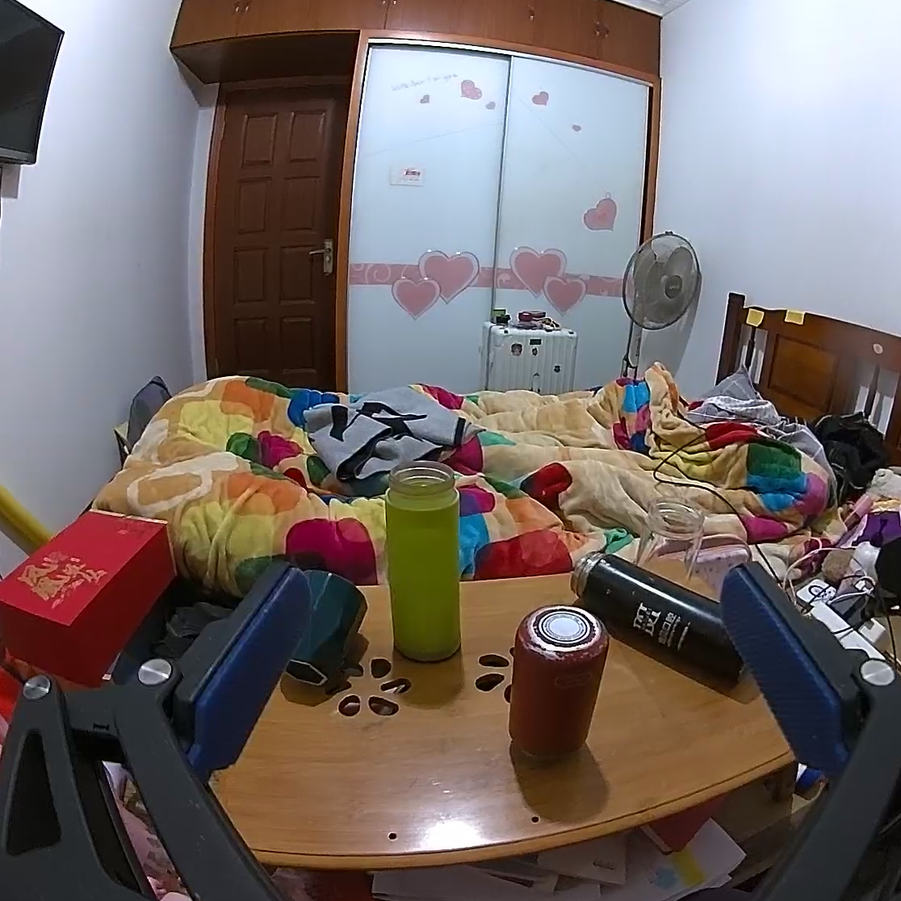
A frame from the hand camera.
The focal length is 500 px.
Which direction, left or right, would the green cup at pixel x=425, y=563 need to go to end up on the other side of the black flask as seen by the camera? right
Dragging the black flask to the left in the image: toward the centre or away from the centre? toward the centre
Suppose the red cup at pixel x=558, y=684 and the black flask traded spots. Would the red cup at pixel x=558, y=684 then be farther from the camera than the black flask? yes
